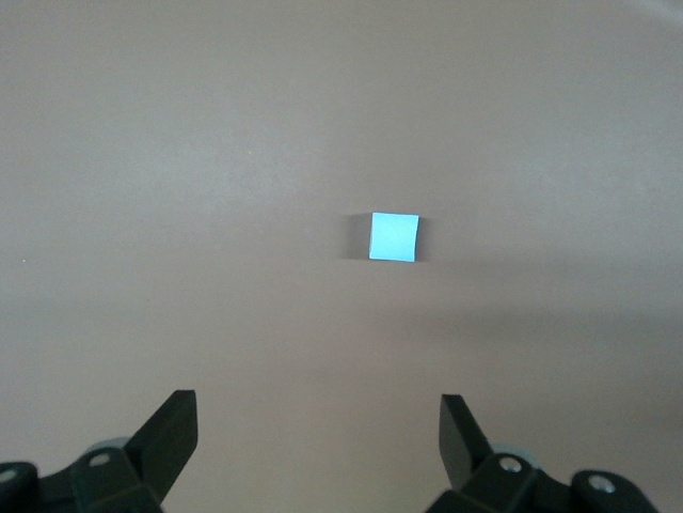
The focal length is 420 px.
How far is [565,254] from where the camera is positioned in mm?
601

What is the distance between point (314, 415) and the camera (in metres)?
0.640

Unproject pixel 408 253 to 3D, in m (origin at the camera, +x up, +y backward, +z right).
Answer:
(0.010, -0.549, 0.084)

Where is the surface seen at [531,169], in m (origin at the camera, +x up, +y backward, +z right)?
(0.131, -0.589, 0.268)

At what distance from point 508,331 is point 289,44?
20.61 inches

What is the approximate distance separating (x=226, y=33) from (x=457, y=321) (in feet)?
1.742

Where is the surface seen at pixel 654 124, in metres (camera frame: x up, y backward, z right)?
(0.192, -0.577, 0.436)

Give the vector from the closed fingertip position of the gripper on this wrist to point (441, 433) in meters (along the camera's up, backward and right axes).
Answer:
(-0.001, 0.013, 0.046)

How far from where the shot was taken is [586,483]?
3.83 inches

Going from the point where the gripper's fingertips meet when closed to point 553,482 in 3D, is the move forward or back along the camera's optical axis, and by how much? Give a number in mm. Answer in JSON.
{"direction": "back", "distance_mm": 56}

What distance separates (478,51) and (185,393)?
1.962 feet

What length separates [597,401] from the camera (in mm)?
623

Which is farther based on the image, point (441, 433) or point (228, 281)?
point (228, 281)

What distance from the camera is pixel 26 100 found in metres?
0.598

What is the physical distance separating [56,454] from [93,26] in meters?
0.658

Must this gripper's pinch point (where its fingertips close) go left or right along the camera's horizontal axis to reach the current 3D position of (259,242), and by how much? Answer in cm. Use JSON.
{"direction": "left", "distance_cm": 11.5}

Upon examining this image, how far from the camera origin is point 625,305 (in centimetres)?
60.6

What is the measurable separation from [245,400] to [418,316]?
0.971 feet

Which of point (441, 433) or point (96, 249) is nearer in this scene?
point (441, 433)

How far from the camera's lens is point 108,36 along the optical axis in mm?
585

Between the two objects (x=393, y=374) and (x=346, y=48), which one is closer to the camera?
(x=346, y=48)

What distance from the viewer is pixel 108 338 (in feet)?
2.083

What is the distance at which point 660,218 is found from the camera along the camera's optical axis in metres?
0.591

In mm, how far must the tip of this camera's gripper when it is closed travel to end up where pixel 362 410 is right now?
503

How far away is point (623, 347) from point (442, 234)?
0.323 m
